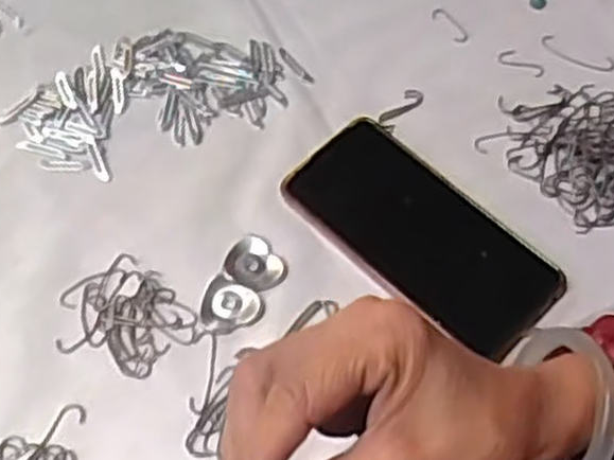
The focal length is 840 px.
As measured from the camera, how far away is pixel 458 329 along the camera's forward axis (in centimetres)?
47.5

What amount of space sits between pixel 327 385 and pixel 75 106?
1.177 feet

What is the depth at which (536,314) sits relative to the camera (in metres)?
0.479

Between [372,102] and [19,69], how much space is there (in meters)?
0.240

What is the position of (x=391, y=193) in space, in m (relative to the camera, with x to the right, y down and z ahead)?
(0.052, -0.022, 0.514)

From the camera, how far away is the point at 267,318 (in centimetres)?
48.9

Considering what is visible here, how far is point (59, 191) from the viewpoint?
53.3 centimetres

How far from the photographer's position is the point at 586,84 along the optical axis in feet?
1.822

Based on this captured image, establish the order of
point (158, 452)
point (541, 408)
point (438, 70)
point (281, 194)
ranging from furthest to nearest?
point (438, 70), point (281, 194), point (158, 452), point (541, 408)

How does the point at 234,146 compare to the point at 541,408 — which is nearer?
the point at 541,408

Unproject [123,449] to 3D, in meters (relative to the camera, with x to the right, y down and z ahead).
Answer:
(-0.099, 0.119, 0.458)

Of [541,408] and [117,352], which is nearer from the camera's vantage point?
[541,408]

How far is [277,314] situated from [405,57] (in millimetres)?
205

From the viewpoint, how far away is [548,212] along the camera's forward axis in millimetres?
513

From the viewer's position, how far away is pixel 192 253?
1.675 feet

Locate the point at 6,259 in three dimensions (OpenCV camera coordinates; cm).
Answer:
(-17.9, 1.7, 51.0)

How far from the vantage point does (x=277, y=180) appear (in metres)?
0.531

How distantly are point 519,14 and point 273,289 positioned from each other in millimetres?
269

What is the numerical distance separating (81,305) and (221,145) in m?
0.135

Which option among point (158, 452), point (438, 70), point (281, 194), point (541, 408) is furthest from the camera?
point (438, 70)

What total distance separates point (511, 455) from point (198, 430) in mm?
220

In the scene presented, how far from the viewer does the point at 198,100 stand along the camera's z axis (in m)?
0.560

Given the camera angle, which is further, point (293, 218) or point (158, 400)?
point (293, 218)
